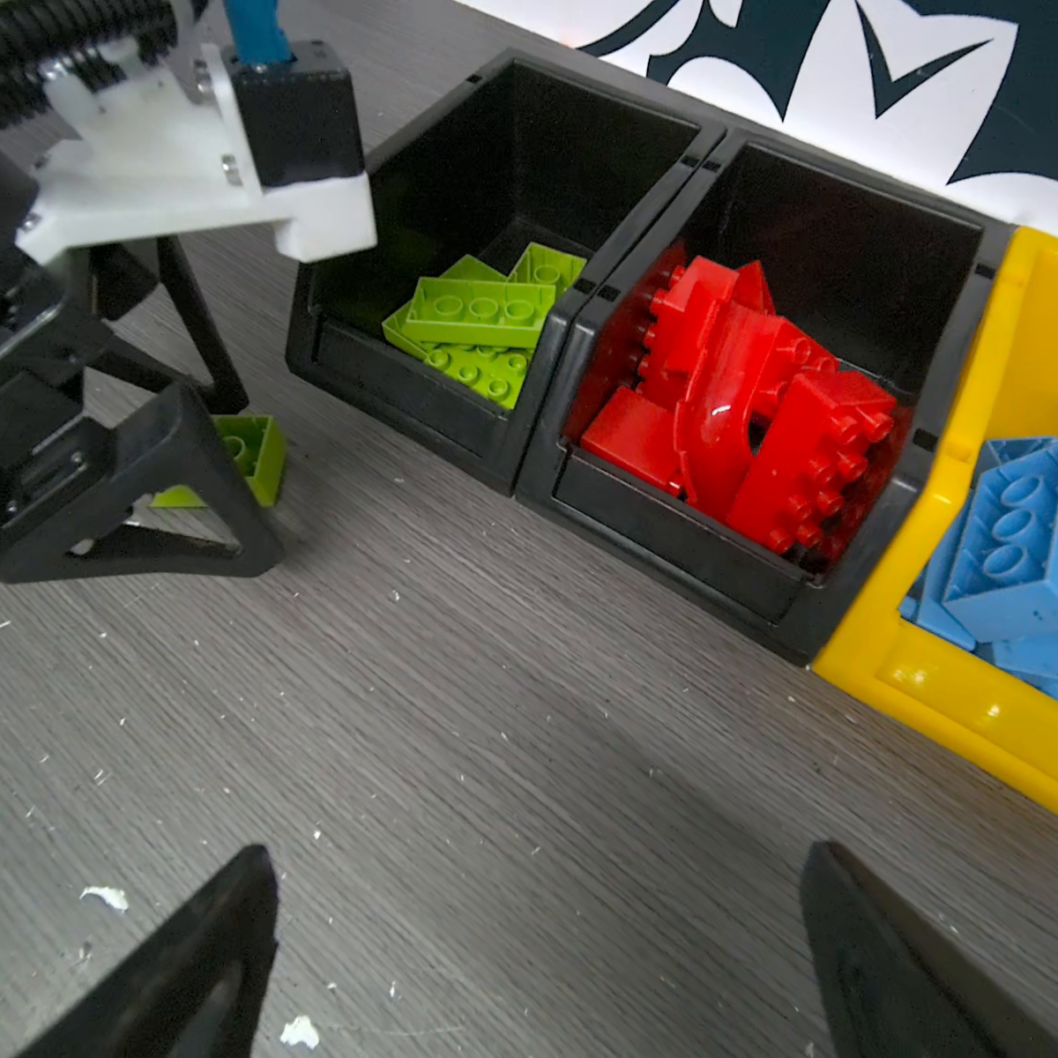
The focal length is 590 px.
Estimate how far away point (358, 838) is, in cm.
20.0
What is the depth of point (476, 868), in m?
0.196
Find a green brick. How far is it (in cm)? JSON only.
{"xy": [462, 310], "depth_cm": 26.2}
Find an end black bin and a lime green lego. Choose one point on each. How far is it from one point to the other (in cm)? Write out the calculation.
End black bin: pixel (879, 258), depth ≈ 25.9 cm
Lime green lego: pixel (250, 435), depth ≈ 26.4 cm
Offset in the image plane ≈ 28.6 cm
Depth offset = 26.4 - 25.9 = 0.5 cm
Total distance = sqrt(offset in the image plane^2 + depth offset^2) = sqrt(28.6^2 + 0.5^2) = 28.6 cm
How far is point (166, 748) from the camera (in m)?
0.214
